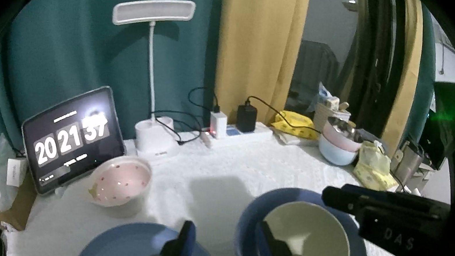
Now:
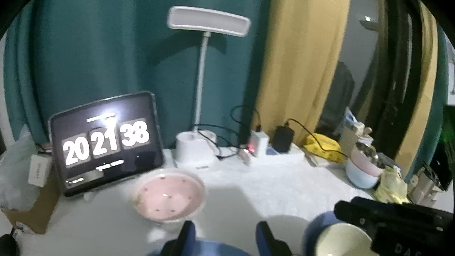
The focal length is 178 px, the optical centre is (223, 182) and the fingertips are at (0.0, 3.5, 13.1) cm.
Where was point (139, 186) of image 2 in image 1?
[96, 176]
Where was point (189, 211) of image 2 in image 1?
[142, 196]
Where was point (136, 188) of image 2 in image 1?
[93, 178]
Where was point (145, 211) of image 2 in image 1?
[103, 199]
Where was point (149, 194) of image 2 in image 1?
[105, 183]
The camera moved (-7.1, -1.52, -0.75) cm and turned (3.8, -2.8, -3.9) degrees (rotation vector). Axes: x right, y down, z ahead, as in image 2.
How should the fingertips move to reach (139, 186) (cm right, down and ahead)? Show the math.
Same point in image 1: (96, 176)
Lens distortion: too large to triangulate
Depth by eye ≈ 27.2 cm
Right of the camera ≈ -13.9 cm
Down from the camera ≈ 0.8 cm
From the fingertips = (right, down, depth) - fingertips = (-13.9, 0.8, 27.2) - (0.0, 3.5, 13.1) = (-13.9, -2.7, 14.1) cm
Would the fingertips close on that exact spot? no
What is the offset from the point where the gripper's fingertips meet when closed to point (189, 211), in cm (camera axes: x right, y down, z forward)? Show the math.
Same point in image 1: (142, 196)
Lens distortion: too large to triangulate
Depth by eye ≈ 28.6 cm
Right of the camera ≈ -5.6 cm
Down from the camera ≈ 4.9 cm
From the fingertips = (right, down, depth) - fingertips = (-5.6, 4.9, 28.6) - (0.0, 3.5, 13.1) = (-5.6, 1.4, 15.5) cm
Would the fingertips close on that exact spot? no
